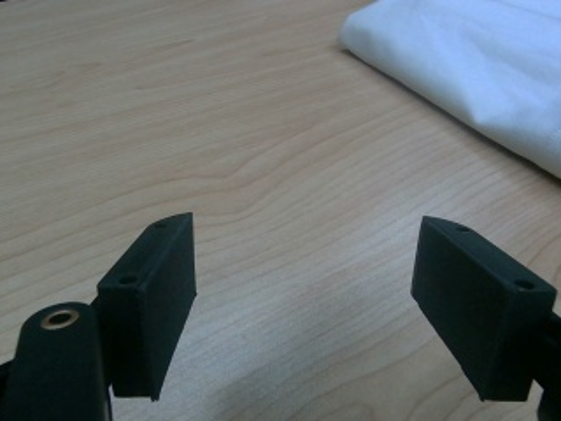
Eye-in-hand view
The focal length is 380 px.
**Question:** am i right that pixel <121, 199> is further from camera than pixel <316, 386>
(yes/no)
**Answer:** Yes.

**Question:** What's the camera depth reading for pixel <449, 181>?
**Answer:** 18.0 centimeters.

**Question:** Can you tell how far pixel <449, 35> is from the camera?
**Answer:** 22.4 centimeters.

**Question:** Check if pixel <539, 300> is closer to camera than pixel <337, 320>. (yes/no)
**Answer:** Yes.

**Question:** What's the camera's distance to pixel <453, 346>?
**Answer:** 8.4 centimeters.

